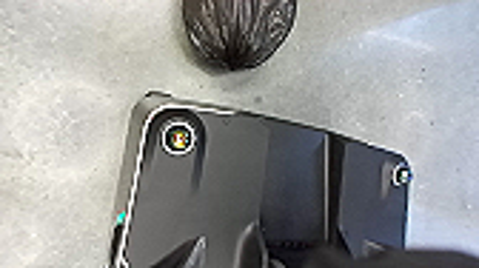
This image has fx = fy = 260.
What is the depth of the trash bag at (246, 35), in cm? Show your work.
Actual size ~ 23.1 cm
Opposite edges: (189, 35), (286, 35)
Size in the image = 286 - 189 = 97 px
Depth = focal length * actual size / size in the image = 260 * 23.1 / 97 = 61.9 cm
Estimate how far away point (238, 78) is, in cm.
76.3
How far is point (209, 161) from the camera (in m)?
0.44
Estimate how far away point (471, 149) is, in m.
1.29
